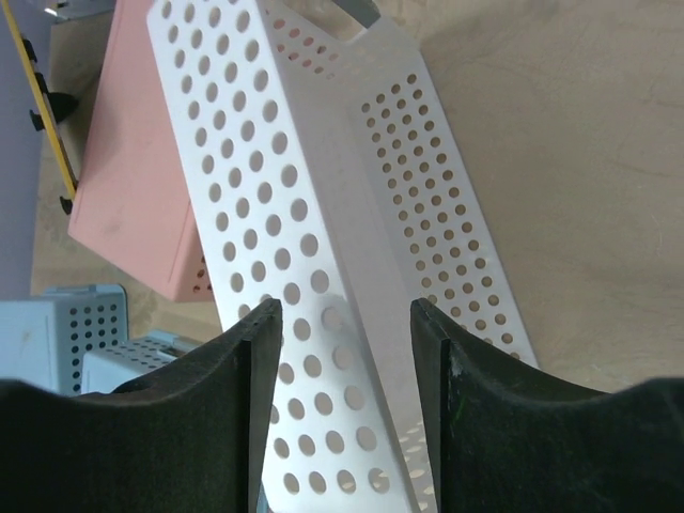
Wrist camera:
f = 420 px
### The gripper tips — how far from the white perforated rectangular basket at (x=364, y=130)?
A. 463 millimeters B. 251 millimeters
B. 251 millimeters

